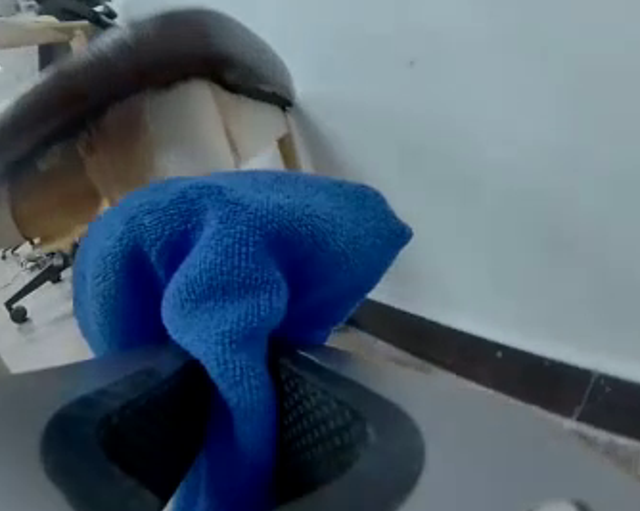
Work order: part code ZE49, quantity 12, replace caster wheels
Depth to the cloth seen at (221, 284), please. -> About 3.2 inches.
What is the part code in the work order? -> ZE49
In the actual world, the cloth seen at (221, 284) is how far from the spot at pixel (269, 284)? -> About 0.5 inches.
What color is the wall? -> Pale bluish white
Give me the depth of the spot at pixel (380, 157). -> About 13.8 inches.
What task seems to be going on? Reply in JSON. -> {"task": "holding or moving a blue cloth with a gripper"}
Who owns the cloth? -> I can't tell from the photo who owns the cloth.
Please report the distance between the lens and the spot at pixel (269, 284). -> About 3.3 inches.
